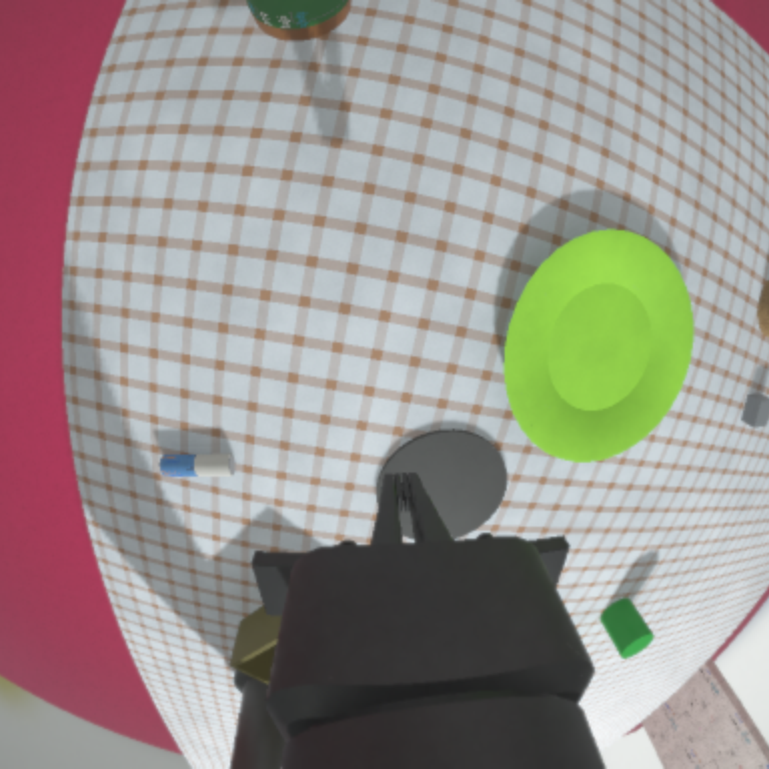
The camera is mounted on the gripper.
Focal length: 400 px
to point at the cylinder at [625, 627] how must the gripper move in left right and up down
Report lengths in millimetres. A rough figure will do.
=> right 242 / down 243
Say whether the surface at [123, 201] is less than 160 millimetres from the pincer tips. (yes/no)
=> no
How far should I advance the hand so its fingertips are level with the coaster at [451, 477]? Report lengths in millimetres. A rough figure will do.
=> 86
